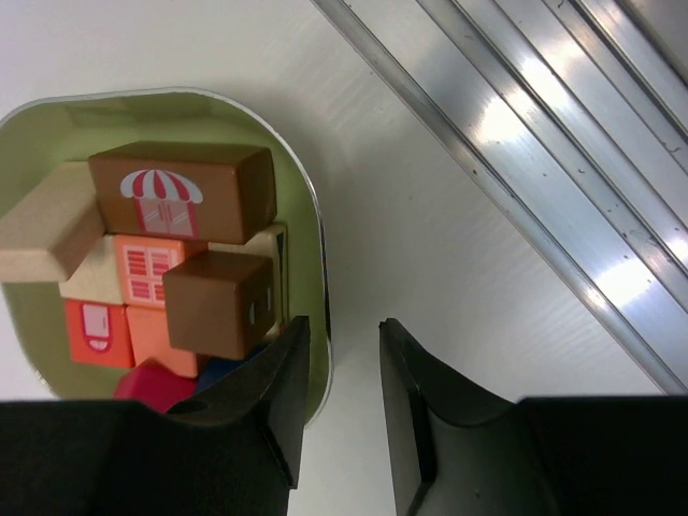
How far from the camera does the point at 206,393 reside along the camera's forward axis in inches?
3.18

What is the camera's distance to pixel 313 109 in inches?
6.41

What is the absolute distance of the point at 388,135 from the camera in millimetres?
159

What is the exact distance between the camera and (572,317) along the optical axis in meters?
0.166

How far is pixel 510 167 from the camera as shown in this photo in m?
0.162

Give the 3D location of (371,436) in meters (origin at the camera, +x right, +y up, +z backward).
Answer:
(0.009, -0.084, -0.203)

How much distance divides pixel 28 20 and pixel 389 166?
165 mm

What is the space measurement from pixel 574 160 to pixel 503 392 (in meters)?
0.099

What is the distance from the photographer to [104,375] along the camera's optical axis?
0.199 m

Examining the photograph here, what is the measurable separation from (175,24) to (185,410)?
0.157m

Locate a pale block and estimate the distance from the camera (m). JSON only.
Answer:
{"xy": [43, 231], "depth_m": 0.142}

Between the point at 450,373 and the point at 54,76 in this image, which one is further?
the point at 54,76

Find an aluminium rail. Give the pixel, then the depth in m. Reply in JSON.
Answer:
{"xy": [516, 161], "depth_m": 0.161}

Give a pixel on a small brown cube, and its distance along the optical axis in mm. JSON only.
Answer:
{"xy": [220, 303], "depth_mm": 144}

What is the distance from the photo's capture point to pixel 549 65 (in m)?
0.152

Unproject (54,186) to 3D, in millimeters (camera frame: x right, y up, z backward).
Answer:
(-116, 30, -163)

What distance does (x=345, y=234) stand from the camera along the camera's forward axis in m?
0.175

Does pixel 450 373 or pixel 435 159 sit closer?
pixel 450 373

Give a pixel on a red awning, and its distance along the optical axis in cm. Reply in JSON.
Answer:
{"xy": [183, 191], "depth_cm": 14.7}

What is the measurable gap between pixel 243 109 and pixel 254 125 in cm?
1.1

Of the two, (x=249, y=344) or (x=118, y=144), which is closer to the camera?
(x=249, y=344)
